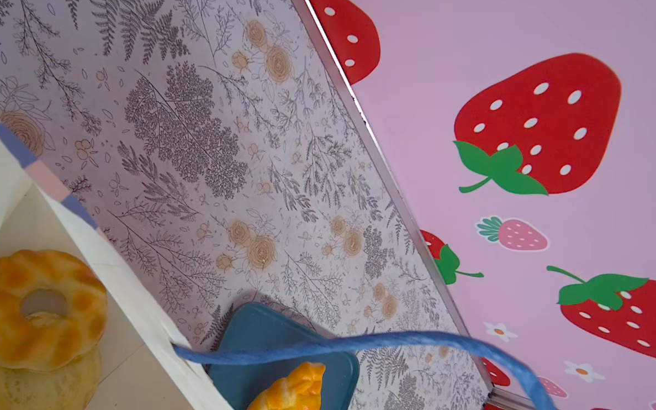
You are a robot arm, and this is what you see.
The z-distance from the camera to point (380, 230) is sixty-one centimetres.
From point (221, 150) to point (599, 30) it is thirty-seven centimetres.
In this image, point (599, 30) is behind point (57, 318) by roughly fourteen centimetres.
